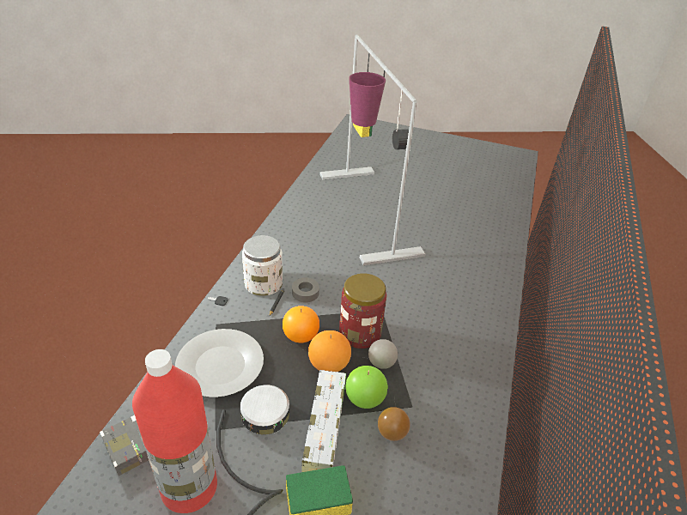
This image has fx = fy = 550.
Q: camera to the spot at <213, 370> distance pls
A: I'd say 1.045 m.
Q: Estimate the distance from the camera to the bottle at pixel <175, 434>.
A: 0.710 m, roughly.
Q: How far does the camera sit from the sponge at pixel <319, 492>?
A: Estimated at 0.836 m.
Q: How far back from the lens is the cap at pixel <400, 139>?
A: Around 1.196 m.
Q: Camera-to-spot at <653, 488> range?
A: 0.494 m, roughly.
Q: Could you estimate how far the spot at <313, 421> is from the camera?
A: 0.929 m.
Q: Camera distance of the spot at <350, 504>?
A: It's 0.831 m away.
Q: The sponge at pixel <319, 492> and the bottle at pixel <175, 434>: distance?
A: Approximately 0.255 m.
